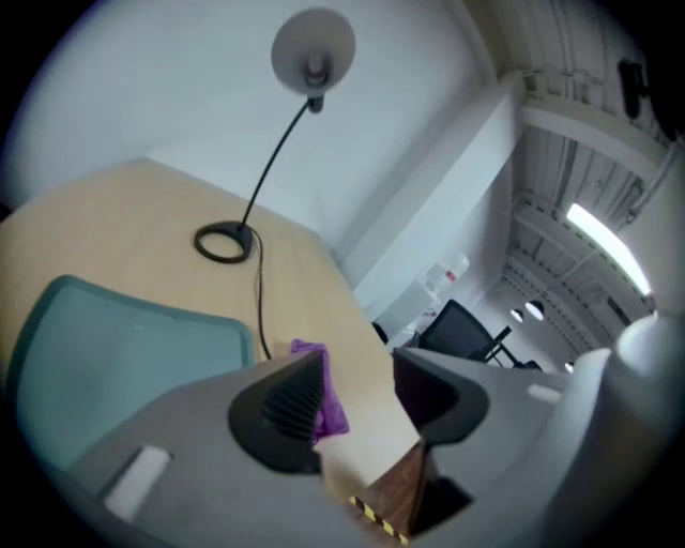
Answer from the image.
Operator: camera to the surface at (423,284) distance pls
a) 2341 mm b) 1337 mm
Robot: b) 1337 mm
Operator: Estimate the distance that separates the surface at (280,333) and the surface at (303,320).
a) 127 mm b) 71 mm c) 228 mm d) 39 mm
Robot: b) 71 mm
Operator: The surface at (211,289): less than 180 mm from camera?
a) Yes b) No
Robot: b) No
